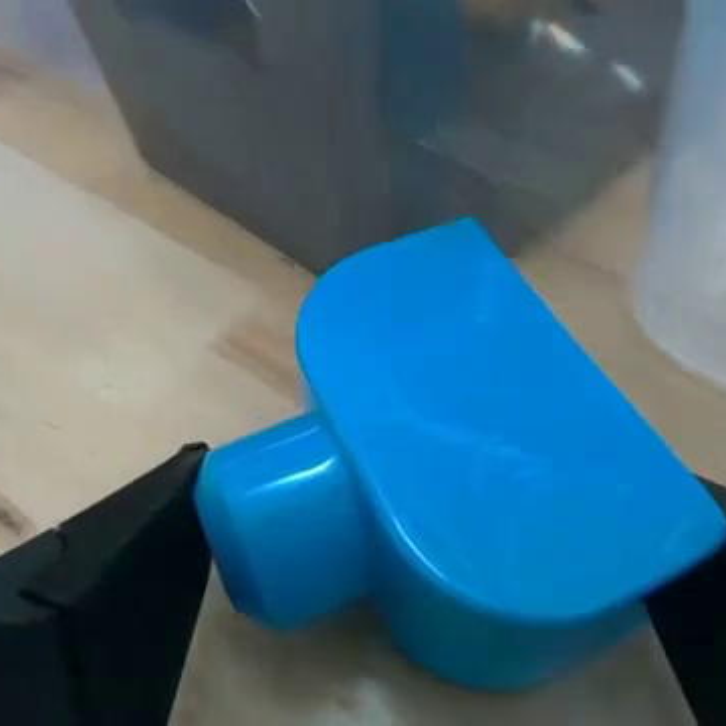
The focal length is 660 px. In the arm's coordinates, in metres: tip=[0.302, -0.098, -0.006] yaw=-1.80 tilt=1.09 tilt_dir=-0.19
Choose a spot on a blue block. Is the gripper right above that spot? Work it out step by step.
Blue block: pixel (470, 454)
Going straight down, the gripper lands at: (422, 477)
Error right in the image ≈ 0.005 m
Error up in the image ≈ -0.012 m, after correcting for the viewing angle (in raw pixels, the point is above the landing spot)
Image right, in the arm's axes = (cos(yaw), sin(yaw)) = (cos(-1.80), sin(-1.80)) = (-0.227, -0.974)
Image up, in the arm's axes = (-sin(yaw), cos(yaw)) = (0.974, -0.227)
Move = error right · image right + error up · image up = 0.005 · (-0.227, -0.974) + (-0.012) · (0.974, -0.227) = (-0.013, -0.002) m
New position = tip + move = (0.302, -0.098) + (-0.013, -0.002) = (0.289, -0.100) m
Distance to move = √((-0.013)² + (-0.002)²) = 0.013 m
Lined up (within 0.02 m)? 0.013 < 0.02, so yes
